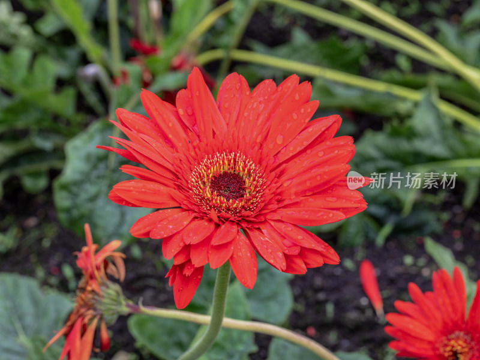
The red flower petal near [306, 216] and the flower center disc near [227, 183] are 2 in apart.
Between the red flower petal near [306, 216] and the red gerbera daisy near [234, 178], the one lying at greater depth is the red gerbera daisy.
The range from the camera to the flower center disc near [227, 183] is 12 in.
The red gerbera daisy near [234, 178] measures 4 in across.
